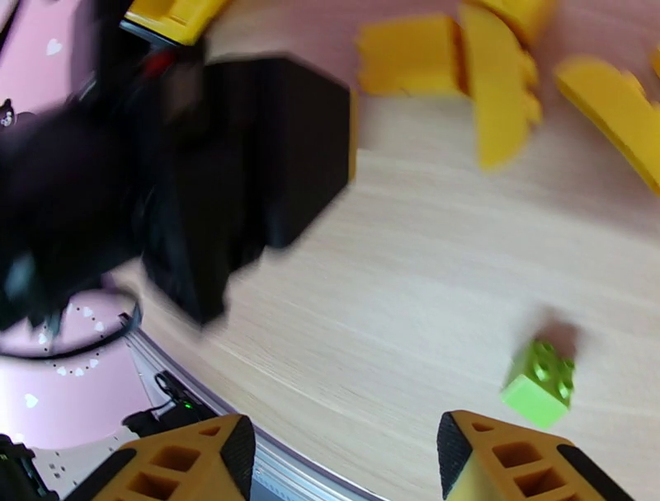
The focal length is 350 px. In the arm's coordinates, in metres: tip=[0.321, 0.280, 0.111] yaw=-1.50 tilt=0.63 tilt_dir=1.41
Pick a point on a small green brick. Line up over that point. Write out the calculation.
Small green brick: at (537, 390)
Going straight down, the gripper lands at: (462, 301)
Offset right in the picture ≈ 0.050 m
Offset up in the picture ≈ -0.019 m
Picture right, in the arm's axes = (cos(yaw), sin(yaw)) = (cos(-1.50), sin(-1.50)) = (0.071, -0.997)
Picture up, in the arm's axes = (-sin(yaw), cos(yaw)) = (0.997, 0.071)
Move = offset right × picture right + offset up × picture up = 0.050 × (0.071, -0.997) + (-0.019) × (0.997, 0.071) = (-0.015, -0.051) m
New position = tip + move = (0.321, 0.280) + (-0.015, -0.051) = (0.306, 0.229) m
Length of the move = √((-0.015)² + (-0.051)²) = 0.053 m
Lined up to begin with (within 0.02 m)? 0.053 ≥ 0.02, so no
